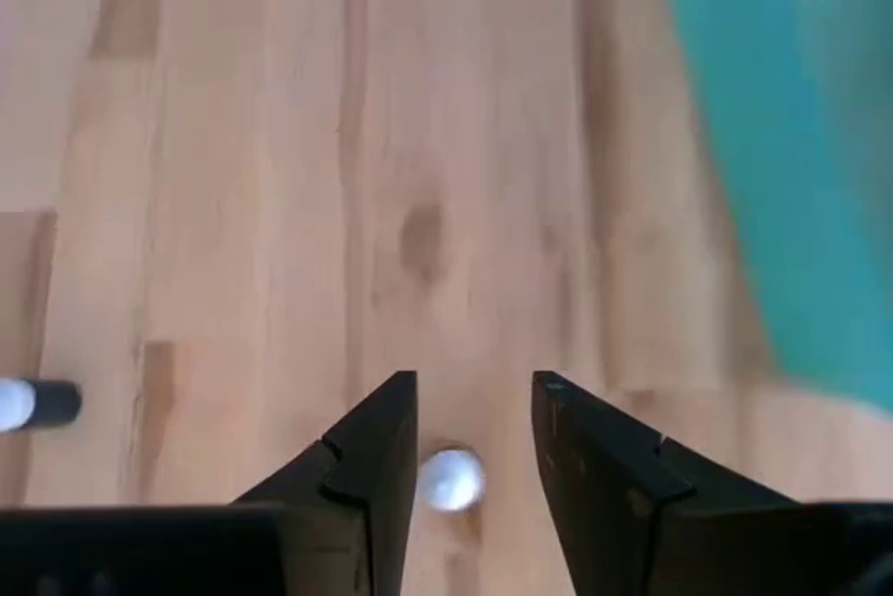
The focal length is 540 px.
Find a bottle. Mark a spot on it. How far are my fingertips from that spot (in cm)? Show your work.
Where the fingertips would meet: at (481, 392), depth ≈ 10.9 cm
Bottle: at (2, 404), depth ≈ 17.9 cm
Ahead = object depth - fingertip depth = 17.9 - 10.9 = 7.0 cm
Right of the fingertips ≈ -15.4 cm
Down from the fingertips ≈ 1.7 cm
Total distance = √(ahead² + right² + down²) = √(7.0² + (-15.4)² + 1.7²) = 17.0 cm
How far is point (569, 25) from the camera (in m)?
0.222
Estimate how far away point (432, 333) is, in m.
0.205
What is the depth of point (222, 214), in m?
0.219
